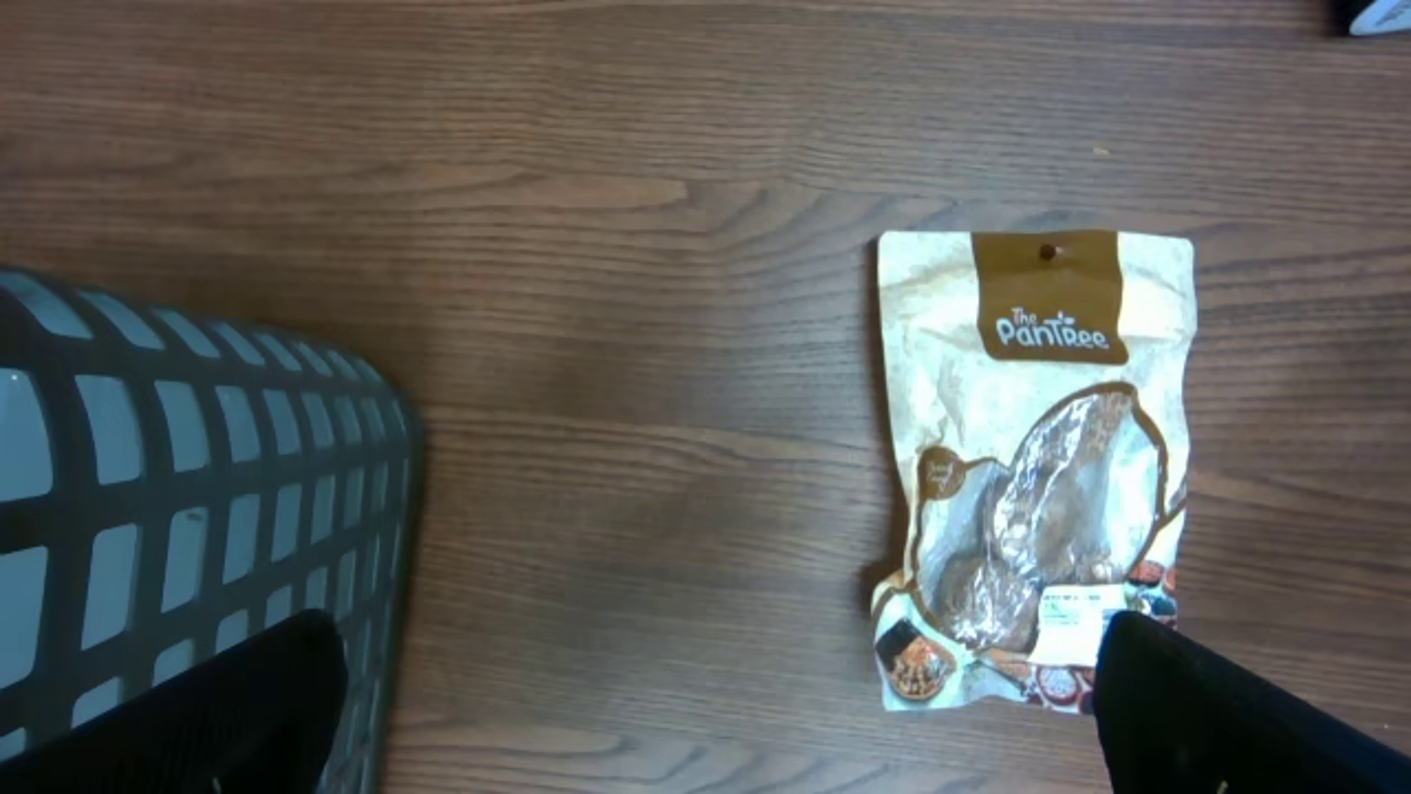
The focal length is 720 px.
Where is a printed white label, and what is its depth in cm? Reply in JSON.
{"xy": [1081, 607], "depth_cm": 32.7}
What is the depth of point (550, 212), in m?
0.364
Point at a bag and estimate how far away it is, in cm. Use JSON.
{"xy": [1037, 320], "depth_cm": 32.3}
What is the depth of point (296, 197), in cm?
37.3
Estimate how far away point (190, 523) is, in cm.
18.8
